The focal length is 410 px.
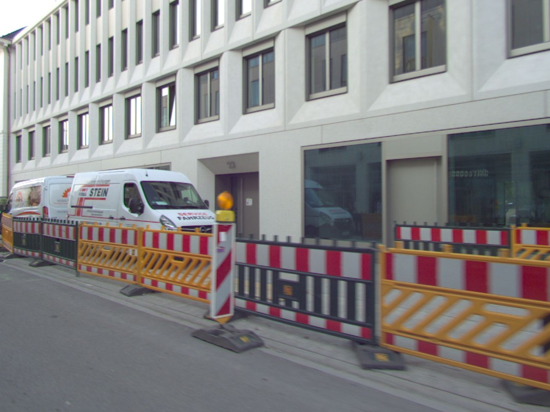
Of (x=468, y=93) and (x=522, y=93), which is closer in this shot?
(x=522, y=93)

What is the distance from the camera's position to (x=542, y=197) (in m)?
8.09

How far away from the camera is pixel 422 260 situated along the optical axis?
9680 mm

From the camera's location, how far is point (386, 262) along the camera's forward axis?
10.2 meters

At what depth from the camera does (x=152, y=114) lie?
17.0 metres

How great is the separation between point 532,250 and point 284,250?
20.7ft

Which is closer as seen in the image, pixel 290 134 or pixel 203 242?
pixel 203 242

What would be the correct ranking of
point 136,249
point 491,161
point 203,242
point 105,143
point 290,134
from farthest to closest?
point 105,143
point 290,134
point 491,161
point 136,249
point 203,242

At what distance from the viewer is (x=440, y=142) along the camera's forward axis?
9.26 metres

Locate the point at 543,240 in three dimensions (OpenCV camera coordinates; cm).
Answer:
(457, 56, 725)

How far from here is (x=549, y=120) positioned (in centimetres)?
797

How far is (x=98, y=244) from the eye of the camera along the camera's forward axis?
7.59m

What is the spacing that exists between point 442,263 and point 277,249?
185 inches

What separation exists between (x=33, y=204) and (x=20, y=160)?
59.4 feet

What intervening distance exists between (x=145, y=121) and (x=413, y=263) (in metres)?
12.8

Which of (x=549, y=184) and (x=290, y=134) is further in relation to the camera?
(x=290, y=134)

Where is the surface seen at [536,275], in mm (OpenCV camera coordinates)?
(4489, 1165, 7344)

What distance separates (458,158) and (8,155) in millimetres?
30927

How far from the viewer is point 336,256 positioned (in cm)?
1088

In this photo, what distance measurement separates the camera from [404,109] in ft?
32.0

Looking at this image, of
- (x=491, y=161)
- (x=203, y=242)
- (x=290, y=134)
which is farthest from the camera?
(x=290, y=134)

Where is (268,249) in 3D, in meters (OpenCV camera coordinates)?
(-0.20, 1.29, 12.54)

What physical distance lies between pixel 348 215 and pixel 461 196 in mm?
6283
